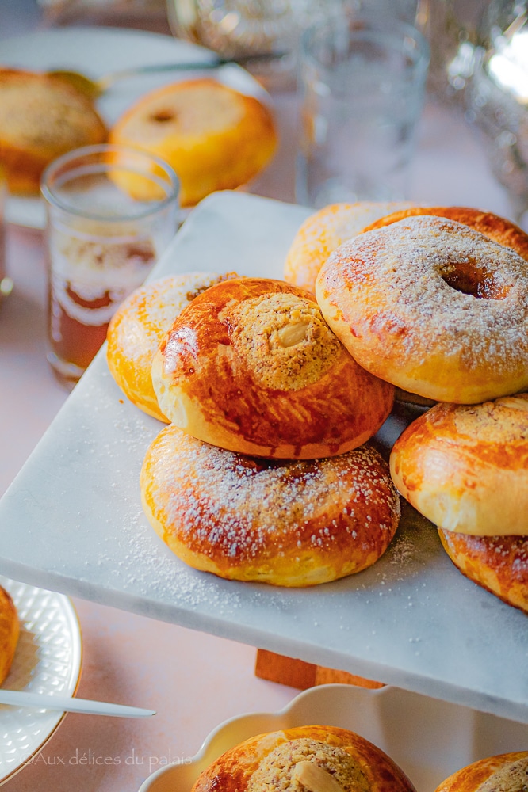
For the out-of-focus brioche at (200,135) and the point at (246,661), which is farther from the camera? Answer: the out-of-focus brioche at (200,135)
Can you tell me which is farther away, the orange wooden block or the glass rim at (102,150)? Answer: the glass rim
Please estimate how far the glass rim at (102,150) lies from the stack of brioche at (254,430). Measure in meters. Round it. Answer: about 0.26 metres
Work out how far the stack of brioche at (254,430) is from the camera's viewpoint. Measure in meters. Round it. Answer: about 0.42 metres
Who's closer to the camera, the point at (108,397) or the point at (216,161)? Answer: the point at (108,397)
Camera distance of the golden glazed crust at (269,512)? Measure in meters. Round it. Answer: about 0.42 metres
Could you work out the distance between the orange wooden block at (304,672) and the golden glazed crust at (269,512)? Measure in meters. Round it. Answer: about 0.12 metres
How far away from the viewer does the point at (409,328) sit? Measure in meters. Round it. Answer: about 0.41 metres
